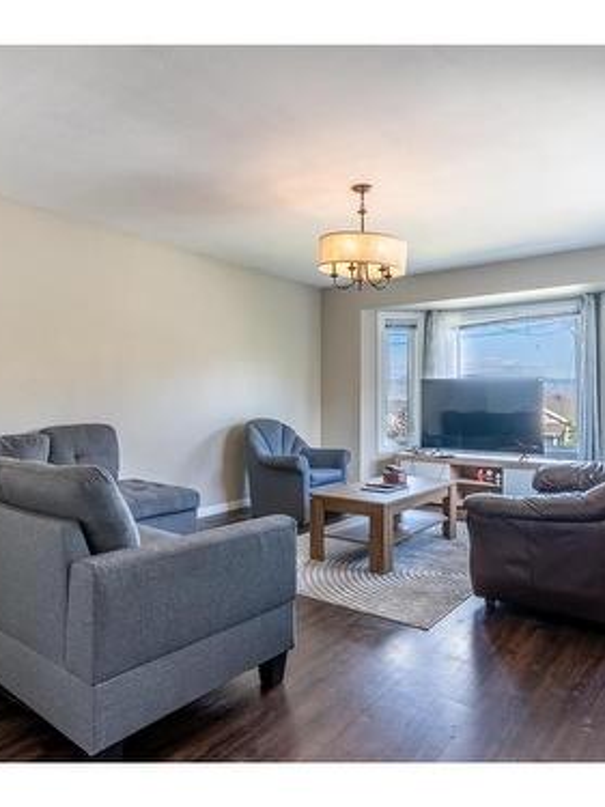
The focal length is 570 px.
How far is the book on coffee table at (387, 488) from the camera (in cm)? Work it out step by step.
Endpoints: (361, 488), (408, 488)
Physical span ≈ 32.8 cm
Span in the image = 408 − 361 = 47 px
Distance from the camera = focal length × physical span ÷ span in the image = 570 × 32.8 ÷ 47 = 397.8 cm
